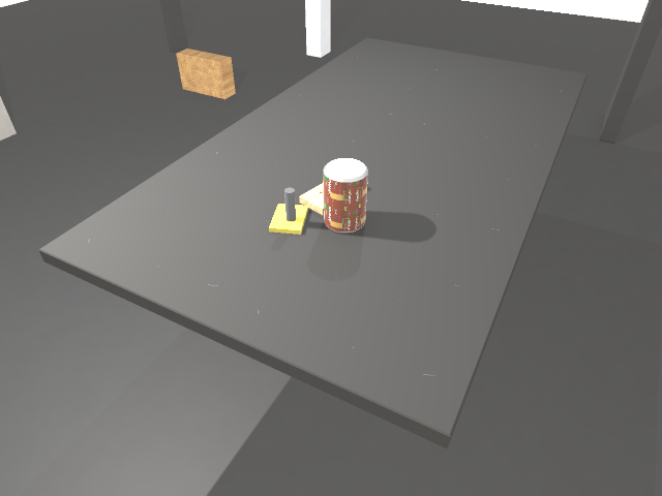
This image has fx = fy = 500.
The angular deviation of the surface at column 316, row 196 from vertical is 90°.
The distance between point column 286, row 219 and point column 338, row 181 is 137mm.
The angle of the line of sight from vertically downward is 50°.
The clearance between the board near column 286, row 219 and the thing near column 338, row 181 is 33mm.
